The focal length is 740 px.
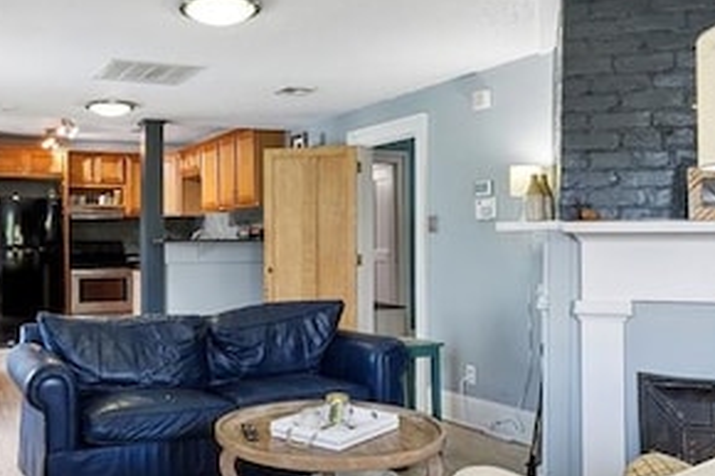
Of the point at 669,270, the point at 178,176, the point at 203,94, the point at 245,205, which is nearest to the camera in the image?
the point at 669,270

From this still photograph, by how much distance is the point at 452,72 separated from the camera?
4.93 metres

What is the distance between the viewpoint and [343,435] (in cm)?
262

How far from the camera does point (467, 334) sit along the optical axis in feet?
16.6

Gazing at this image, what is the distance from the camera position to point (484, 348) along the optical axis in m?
4.93

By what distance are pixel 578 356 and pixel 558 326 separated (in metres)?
0.15

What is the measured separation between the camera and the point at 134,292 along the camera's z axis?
309 inches

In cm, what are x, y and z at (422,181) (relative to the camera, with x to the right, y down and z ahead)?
(44, -41, 548)

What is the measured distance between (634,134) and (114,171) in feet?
21.2

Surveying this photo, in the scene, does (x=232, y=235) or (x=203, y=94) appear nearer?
(x=203, y=94)

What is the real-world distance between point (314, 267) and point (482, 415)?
1718 mm

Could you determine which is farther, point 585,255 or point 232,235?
point 232,235

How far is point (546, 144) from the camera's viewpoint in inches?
178

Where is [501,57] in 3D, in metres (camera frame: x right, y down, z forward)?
(0.83, -1.08, 4.57)

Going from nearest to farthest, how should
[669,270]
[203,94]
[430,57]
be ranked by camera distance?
[669,270] < [430,57] < [203,94]

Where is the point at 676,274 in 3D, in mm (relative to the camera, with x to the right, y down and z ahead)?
(1252, 144, 3220)

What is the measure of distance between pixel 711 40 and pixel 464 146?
362 cm

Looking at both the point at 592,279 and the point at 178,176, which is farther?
the point at 178,176

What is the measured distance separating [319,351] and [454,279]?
4.68 ft

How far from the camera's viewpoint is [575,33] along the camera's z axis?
10.9ft

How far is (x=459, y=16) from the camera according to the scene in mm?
3678

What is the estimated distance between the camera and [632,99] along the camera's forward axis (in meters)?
3.28

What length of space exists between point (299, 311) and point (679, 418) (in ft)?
5.99
